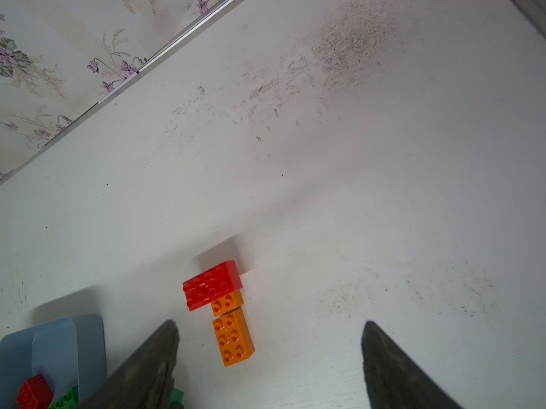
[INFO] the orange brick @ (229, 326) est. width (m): 0.04
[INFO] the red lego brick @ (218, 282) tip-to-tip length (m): 0.07
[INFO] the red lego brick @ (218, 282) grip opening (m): 0.03
